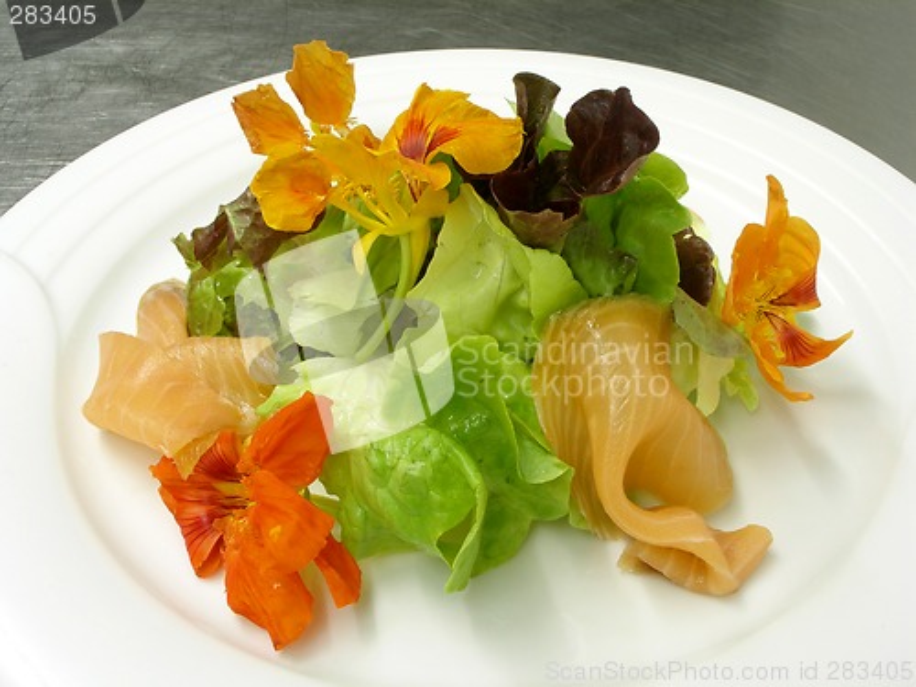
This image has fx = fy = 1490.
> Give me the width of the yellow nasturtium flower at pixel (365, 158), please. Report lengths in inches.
About 2.4 inches
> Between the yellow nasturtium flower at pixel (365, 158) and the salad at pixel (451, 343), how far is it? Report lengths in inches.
About 2.0 inches
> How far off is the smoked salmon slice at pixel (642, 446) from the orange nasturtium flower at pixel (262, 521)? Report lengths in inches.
About 3.6 inches
